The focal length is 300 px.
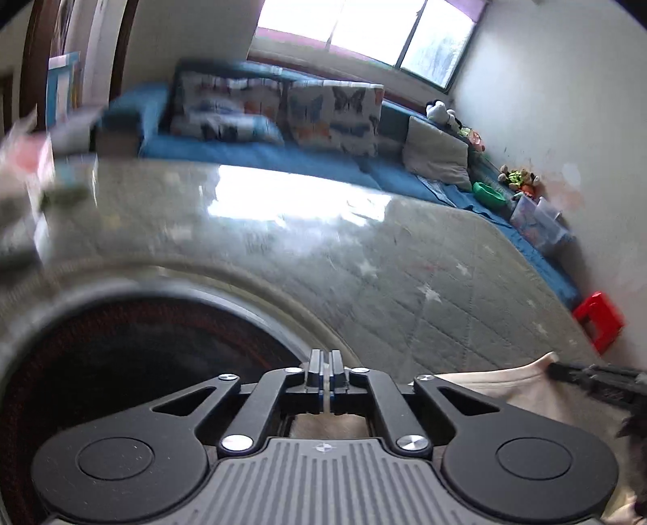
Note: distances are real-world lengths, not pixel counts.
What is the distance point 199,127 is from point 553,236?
213.5 cm

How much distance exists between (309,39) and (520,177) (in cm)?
199.6

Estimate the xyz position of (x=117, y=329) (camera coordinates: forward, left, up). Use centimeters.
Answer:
(16.6, 13.9, -3.0)

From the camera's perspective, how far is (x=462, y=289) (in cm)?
33.5

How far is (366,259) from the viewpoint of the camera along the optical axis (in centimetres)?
31.2

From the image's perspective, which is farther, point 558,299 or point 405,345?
point 558,299

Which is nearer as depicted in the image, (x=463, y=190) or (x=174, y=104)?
(x=174, y=104)

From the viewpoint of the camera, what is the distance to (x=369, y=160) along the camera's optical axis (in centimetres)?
173.9

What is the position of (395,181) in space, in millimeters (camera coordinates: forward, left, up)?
(1598, -399, 587)

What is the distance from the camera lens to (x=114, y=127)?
2.580 feet

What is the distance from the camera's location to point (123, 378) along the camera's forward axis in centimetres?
14.6

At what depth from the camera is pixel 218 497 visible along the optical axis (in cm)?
4.4

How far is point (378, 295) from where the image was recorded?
0.901 feet

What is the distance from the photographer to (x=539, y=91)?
158.0 centimetres

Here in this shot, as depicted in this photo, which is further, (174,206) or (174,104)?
(174,104)

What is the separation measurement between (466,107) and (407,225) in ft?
9.39

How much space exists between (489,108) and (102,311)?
3047 mm

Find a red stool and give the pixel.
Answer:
[599, 318]
